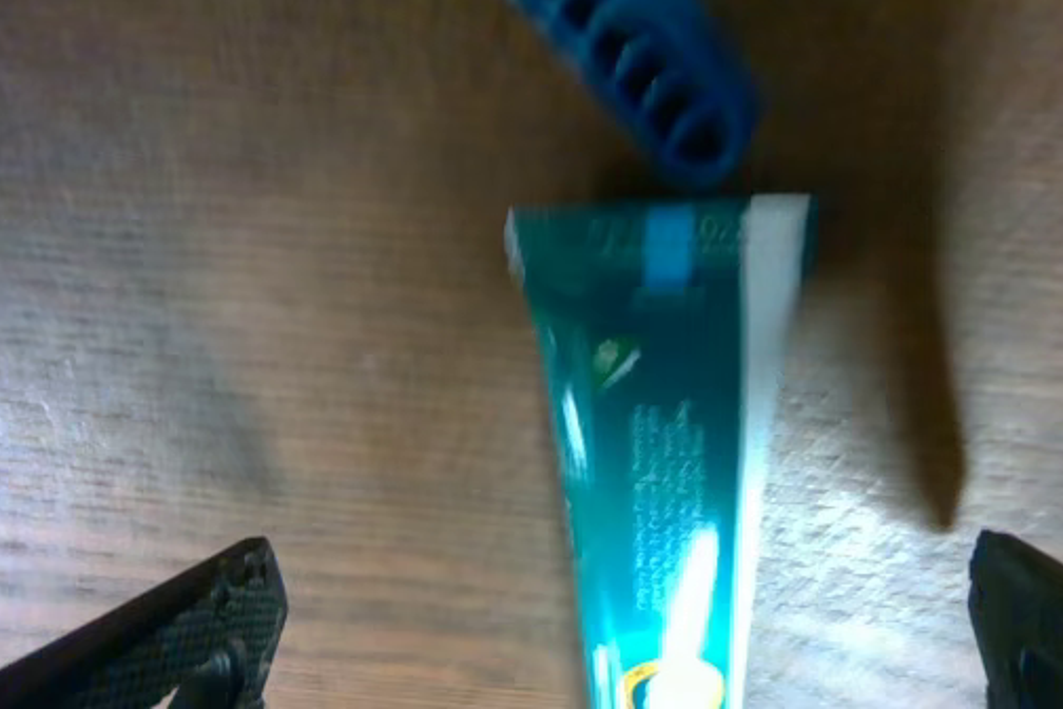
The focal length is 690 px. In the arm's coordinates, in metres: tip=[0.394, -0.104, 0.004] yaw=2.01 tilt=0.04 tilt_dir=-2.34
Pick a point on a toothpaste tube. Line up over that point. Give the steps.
Toothpaste tube: at (661, 283)
Where the gripper would land: (608, 578)
Error right in the picture ~ 0.006 m
Error up in the picture ~ 0.043 m
Picture right, in the arm's axes = (cos(yaw), sin(yaw)) = (cos(2.01), sin(2.01)) = (-0.425, 0.905)
Picture up, in the arm's axes = (-sin(yaw), cos(yaw)) = (-0.905, -0.425)
Move = error right * picture right + error up * picture up = 0.006 * (-0.425, 0.905) + 0.043 * (-0.905, -0.425) = (-0.041, -0.013) m
Goal = tip + move = (0.394, -0.104) + (-0.041, -0.013) = (0.353, -0.117) m
Length of the move = sqrt((-0.041)**2 + (-0.013)**2) = 0.043 m
Already lined up (within 0.02 m)? 0.043 >= 0.02, so no
